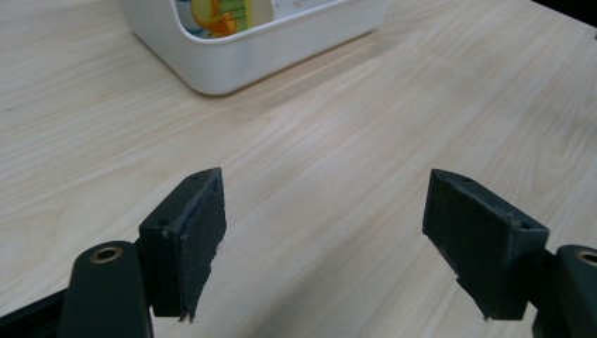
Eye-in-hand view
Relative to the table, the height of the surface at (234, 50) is 0.041 m.
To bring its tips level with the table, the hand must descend 0.062 m.
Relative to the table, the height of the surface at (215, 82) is 0.017 m.
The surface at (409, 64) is 0.000 m above the table.
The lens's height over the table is 0.155 m.
